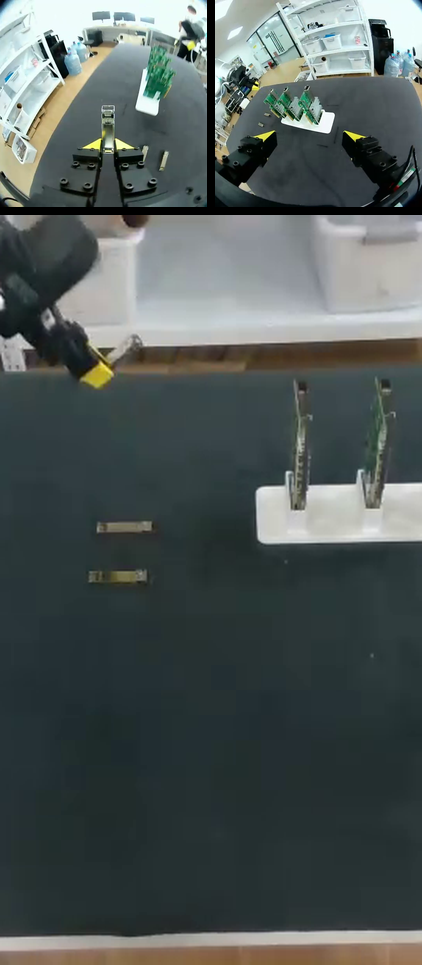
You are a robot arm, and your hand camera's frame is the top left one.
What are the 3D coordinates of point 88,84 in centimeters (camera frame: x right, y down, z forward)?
(-6.4, -8.0, 37.0)

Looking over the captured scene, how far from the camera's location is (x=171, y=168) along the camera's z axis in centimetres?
15.3

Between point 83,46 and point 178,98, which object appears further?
point 83,46

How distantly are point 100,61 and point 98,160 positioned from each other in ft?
6.600

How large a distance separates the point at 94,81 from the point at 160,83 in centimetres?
25.8

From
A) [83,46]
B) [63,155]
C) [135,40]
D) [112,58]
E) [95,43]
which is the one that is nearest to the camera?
[63,155]

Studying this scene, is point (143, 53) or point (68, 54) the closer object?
point (143, 53)

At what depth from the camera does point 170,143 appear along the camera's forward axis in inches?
7.88

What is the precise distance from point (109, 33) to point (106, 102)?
3.091m

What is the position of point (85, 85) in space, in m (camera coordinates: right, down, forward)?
(-0.074, -0.072, 0.367)

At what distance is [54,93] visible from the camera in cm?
142.7

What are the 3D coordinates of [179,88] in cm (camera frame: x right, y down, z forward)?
(36.3, -7.4, 31.4)

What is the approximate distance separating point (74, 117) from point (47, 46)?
125.2 cm

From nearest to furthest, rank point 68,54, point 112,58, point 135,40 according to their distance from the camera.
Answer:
point 112,58
point 135,40
point 68,54

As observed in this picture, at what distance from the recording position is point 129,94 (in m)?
0.321

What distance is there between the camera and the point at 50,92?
1.256 metres

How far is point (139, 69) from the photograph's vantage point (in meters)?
0.401

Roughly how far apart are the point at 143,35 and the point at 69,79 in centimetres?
195.2

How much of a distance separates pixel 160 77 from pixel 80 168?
238 mm

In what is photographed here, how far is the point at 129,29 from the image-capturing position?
1.993 m

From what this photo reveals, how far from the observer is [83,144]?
235mm

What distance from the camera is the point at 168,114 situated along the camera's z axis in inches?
10.09
